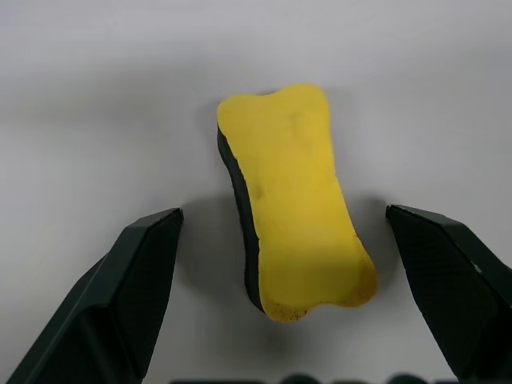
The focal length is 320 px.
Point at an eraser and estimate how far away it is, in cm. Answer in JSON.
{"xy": [292, 201], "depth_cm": 9.3}
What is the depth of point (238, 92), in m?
0.119
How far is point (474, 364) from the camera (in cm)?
6.6
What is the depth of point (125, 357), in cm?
6.5
